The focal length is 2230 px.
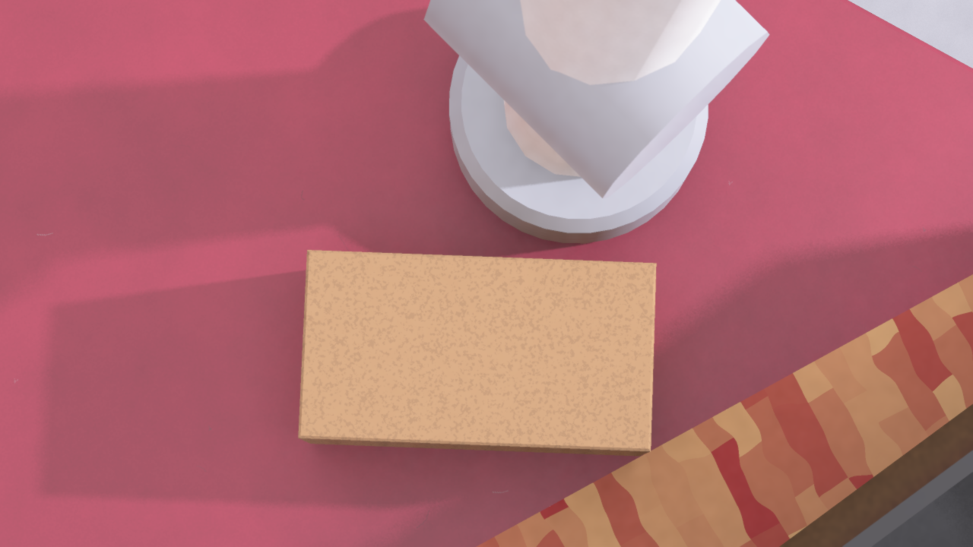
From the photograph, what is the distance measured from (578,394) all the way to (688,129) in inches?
3.75

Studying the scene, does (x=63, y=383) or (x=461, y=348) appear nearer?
(x=461, y=348)

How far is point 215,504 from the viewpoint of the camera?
2.432ft

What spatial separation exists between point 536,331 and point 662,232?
7.7cm

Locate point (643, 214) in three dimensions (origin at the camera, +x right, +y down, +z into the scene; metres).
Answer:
(0.051, -0.019, 0.721)

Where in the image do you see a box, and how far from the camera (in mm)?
[477,353], 696 mm

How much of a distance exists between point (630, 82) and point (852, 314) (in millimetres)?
200

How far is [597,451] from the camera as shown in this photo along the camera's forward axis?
28.08 inches

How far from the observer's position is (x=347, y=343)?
696mm

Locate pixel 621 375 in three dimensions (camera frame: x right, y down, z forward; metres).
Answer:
(0.042, 0.032, 0.695)

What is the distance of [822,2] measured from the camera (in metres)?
0.760

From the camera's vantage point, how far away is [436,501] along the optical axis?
0.741 m

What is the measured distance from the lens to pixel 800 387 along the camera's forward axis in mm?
746

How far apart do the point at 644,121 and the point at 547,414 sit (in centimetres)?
14.2

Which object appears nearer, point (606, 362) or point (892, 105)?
point (606, 362)

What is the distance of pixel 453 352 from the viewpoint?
2.283ft

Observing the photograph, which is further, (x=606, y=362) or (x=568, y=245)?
(x=568, y=245)

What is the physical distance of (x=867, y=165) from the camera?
2.475 ft
